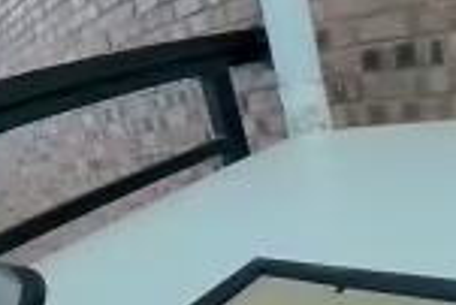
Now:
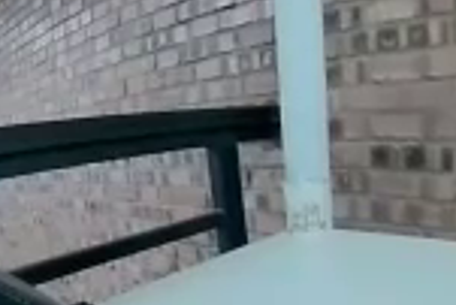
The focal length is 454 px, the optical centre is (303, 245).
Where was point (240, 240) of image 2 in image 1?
[241, 155]
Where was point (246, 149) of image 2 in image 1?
[237, 74]
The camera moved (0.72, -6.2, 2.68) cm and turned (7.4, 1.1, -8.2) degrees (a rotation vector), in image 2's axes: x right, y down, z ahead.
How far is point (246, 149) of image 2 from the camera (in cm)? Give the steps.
In image 1: (237, 74)
Lens distortion: too large to triangulate
Depth ≈ 117.0 cm
